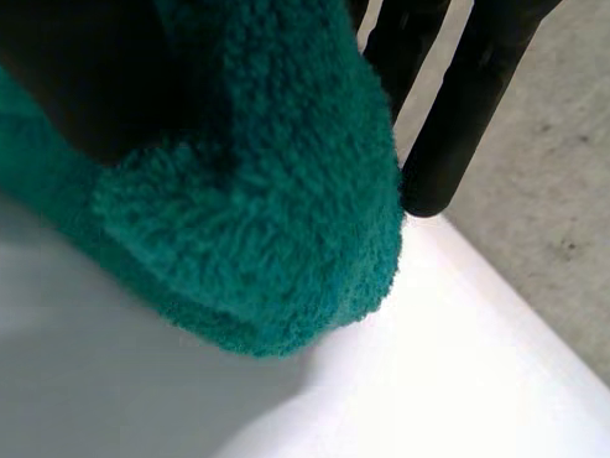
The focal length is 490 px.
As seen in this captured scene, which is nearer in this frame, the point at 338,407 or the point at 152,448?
the point at 152,448

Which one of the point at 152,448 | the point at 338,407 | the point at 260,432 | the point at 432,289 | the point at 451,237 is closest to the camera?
the point at 152,448

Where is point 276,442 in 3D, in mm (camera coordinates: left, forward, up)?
(8, 141, -60)

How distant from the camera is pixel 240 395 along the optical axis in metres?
0.144

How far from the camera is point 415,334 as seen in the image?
26.3cm

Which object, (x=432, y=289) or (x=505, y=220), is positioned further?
(x=505, y=220)

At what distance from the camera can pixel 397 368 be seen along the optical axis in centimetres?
22.2

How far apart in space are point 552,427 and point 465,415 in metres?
0.108

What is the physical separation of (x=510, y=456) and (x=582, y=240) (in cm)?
37.9

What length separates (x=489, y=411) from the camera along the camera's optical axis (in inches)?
10.13

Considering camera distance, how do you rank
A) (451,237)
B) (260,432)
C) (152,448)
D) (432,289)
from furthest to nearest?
1. (451,237)
2. (432,289)
3. (260,432)
4. (152,448)

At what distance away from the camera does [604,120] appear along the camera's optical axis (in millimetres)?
531

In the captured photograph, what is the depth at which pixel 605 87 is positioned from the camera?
0.530 meters

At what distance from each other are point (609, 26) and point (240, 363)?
0.572m

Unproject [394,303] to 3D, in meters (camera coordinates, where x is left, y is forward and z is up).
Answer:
(-0.048, 0.273, -0.041)

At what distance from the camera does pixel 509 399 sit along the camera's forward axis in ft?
0.954

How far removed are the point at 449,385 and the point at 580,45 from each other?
467 mm

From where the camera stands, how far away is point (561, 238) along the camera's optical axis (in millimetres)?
553

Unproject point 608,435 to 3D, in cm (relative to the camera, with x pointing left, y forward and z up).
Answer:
(-22.5, 38.3, -15.3)

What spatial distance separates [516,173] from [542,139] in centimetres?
4.7

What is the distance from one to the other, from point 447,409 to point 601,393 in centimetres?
35.1

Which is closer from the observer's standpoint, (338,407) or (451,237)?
(338,407)

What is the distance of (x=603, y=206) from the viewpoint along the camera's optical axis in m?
0.533
